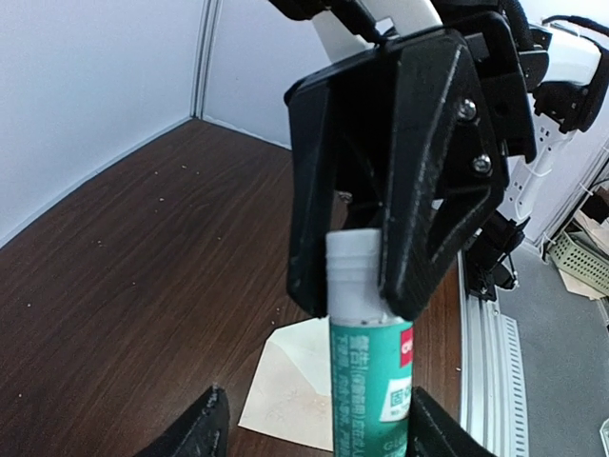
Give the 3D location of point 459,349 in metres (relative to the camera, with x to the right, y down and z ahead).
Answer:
(0.220, 0.168, 0.429)

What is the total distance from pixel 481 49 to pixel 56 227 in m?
0.555

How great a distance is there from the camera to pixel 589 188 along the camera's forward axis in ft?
1.911

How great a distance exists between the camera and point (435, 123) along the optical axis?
0.072 m

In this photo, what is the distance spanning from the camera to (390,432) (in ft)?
0.240

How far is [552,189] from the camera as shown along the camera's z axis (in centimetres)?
64.1

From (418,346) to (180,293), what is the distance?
33.0 centimetres

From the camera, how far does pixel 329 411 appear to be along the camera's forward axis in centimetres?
32.1

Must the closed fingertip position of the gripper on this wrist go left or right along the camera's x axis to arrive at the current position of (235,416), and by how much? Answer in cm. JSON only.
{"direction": "left", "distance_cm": 8.2}

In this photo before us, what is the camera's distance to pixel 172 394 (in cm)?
29.0

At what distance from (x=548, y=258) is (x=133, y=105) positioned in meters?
1.071

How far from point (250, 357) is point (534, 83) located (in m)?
0.380

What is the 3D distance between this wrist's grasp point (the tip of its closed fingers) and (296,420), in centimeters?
25.6

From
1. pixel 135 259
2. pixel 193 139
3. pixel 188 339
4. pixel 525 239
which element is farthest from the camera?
pixel 525 239

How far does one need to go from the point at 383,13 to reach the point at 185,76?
2.477 feet

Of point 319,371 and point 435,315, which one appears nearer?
point 319,371

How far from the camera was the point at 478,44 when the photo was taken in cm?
9.0

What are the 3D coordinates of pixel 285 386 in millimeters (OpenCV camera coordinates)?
(-30, 165, 333)

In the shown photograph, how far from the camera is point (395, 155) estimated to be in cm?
7.5

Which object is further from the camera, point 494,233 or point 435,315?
point 494,233

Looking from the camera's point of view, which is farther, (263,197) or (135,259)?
(263,197)

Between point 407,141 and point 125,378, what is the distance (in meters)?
0.354

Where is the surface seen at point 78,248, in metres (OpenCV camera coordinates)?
(-0.340, 0.016, 0.381)

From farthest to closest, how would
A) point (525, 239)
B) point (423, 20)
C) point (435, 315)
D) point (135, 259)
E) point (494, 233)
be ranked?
1. point (525, 239)
2. point (494, 233)
3. point (435, 315)
4. point (135, 259)
5. point (423, 20)

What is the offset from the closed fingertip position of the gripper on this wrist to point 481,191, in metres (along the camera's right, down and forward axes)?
(0.059, -0.069, 0.010)

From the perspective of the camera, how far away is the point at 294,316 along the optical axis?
16.10 inches

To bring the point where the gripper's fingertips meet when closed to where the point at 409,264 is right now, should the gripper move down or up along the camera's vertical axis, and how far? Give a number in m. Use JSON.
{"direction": "up", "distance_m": 0.047}
